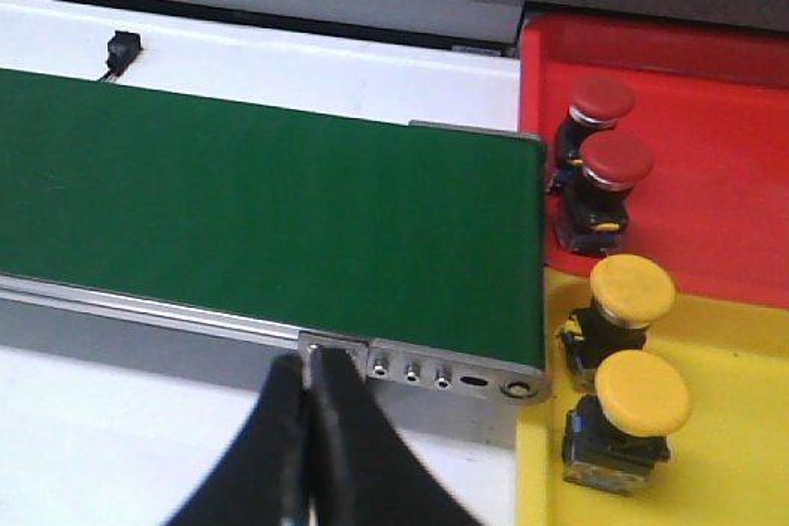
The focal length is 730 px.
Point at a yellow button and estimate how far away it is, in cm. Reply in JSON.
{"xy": [641, 390], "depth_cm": 30.3}
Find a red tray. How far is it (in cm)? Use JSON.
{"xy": [710, 209], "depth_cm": 47.0}
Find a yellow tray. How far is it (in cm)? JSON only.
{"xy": [710, 517], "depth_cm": 34.2}
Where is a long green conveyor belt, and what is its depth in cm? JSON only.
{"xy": [348, 226], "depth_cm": 37.8}
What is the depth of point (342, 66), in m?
0.580
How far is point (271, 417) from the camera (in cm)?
9.1
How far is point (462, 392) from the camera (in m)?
0.337
